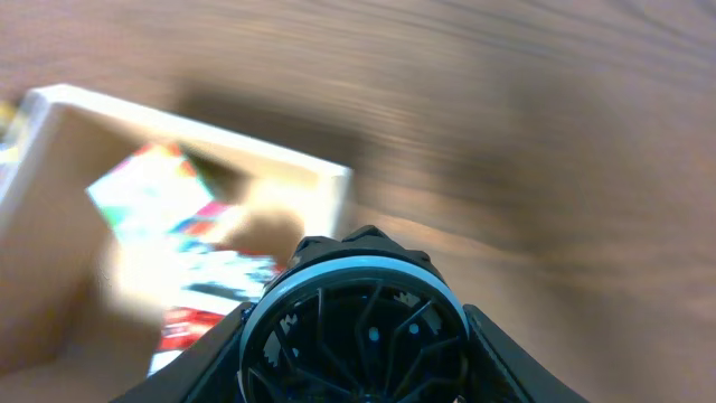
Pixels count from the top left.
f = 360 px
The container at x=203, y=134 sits 21.7 centimeters from the camera.
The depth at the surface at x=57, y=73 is 32.9 centimeters.
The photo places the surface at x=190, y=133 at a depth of 21.7 centimeters.
